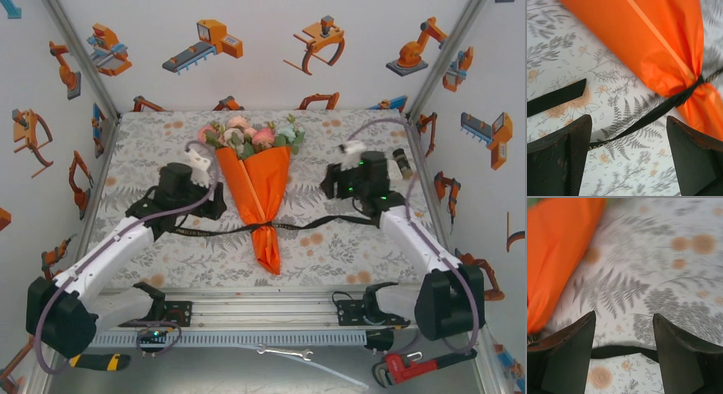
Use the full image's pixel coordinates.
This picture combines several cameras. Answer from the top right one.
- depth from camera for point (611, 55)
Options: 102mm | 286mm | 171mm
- 286mm
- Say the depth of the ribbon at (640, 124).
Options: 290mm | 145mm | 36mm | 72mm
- 290mm
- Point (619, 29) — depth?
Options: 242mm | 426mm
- 242mm
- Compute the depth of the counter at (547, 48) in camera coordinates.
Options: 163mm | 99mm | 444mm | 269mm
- 269mm
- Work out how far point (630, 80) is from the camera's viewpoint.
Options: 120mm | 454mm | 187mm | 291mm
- 291mm
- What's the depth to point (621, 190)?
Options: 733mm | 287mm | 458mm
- 287mm
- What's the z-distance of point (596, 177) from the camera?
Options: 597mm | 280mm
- 280mm
